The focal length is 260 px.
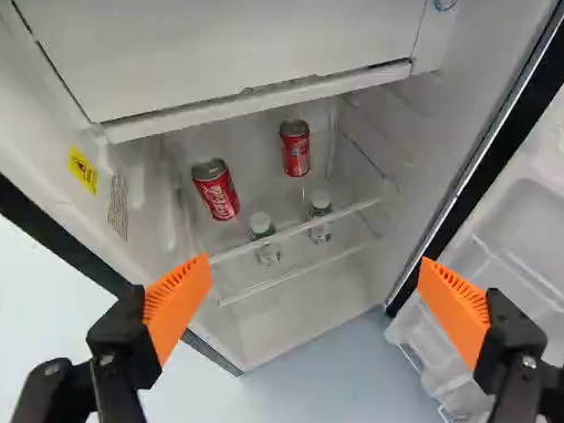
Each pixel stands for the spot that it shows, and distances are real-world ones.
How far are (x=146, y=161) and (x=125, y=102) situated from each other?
16.4 centimetres

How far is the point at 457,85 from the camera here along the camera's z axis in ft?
0.976

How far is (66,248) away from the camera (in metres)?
0.221

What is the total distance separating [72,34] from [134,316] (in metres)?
0.191

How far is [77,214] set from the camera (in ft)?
0.668

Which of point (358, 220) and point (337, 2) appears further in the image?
point (358, 220)

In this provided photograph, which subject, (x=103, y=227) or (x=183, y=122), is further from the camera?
(x=183, y=122)

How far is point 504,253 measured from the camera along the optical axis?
0.898 feet

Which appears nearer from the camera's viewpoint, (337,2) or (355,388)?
(337,2)

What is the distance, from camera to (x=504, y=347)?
97 mm

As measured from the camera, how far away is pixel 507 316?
0.344ft

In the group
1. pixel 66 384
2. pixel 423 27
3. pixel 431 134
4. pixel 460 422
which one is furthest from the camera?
pixel 460 422

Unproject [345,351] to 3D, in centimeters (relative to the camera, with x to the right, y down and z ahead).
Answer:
(16.2, 35.3, 65.9)

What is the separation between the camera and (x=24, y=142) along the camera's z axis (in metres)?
0.170

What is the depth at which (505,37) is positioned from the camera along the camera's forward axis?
22.7 cm

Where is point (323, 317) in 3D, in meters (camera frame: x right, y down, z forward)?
(0.117, 0.293, 0.732)

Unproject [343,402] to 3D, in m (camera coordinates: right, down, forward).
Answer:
(0.136, 0.421, 0.578)

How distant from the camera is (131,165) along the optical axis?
12.74 inches

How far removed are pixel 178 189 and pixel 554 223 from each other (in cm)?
55.5

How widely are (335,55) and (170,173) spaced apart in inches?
14.18

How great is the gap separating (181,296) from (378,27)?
293 mm

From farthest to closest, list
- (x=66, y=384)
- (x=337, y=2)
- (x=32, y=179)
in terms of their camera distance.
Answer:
(x=337, y=2), (x=32, y=179), (x=66, y=384)

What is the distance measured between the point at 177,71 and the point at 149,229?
0.181 m
